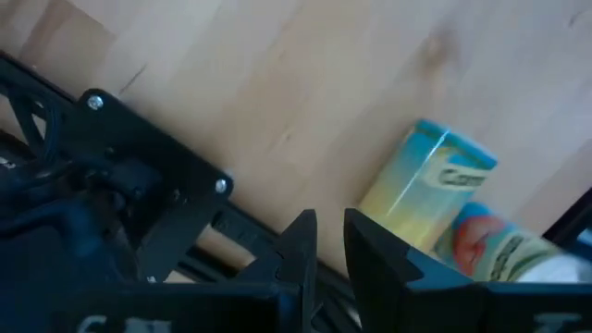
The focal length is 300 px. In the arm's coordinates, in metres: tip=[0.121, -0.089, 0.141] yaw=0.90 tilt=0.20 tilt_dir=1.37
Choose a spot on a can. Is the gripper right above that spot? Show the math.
Can: at (438, 166)
Going straight down, the gripper lands at: (279, 146)
Error right in the image ≈ 0.115 m
Error up in the image ≈ -0.011 m
Image right, in the arm's axes = (cos(yaw), sin(yaw)) = (cos(0.90), sin(0.90)) = (0.622, 0.783)
Image up, in the arm's axes = (-sin(yaw), cos(yaw)) = (-0.783, 0.622)
Move = error right × image right + error up × image up = 0.115 × (0.622, 0.783) + (-0.011) × (-0.783, 0.622) = (0.080, 0.083) m
Target = tip + move = (0.121, -0.089) + (0.080, 0.083) = (0.201, -0.006) m
Distance to move = √(0.080² + 0.083²) = 0.115 m
Lined up (within 0.02 m)? 0.115 ≥ 0.02, so no
